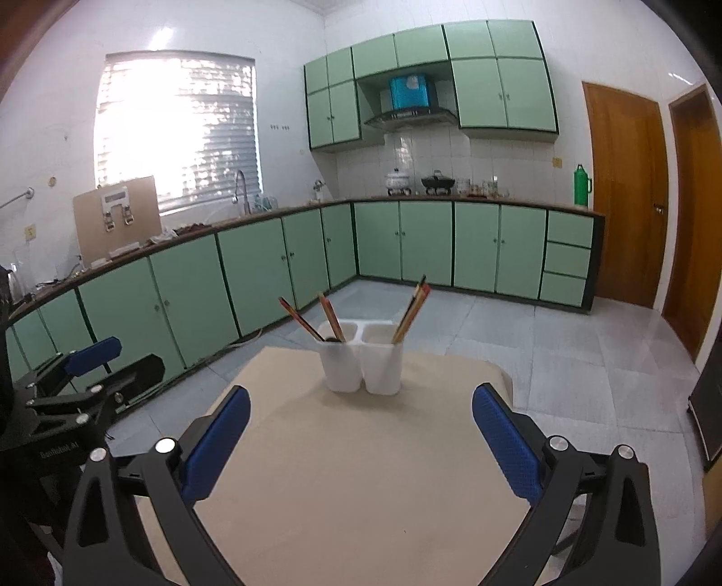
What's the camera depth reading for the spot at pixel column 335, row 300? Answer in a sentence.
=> It's about 2.24 m away.
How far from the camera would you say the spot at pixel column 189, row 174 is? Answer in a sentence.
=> It's about 1.56 m away.
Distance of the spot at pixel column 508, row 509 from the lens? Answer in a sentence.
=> That's 0.24 m.
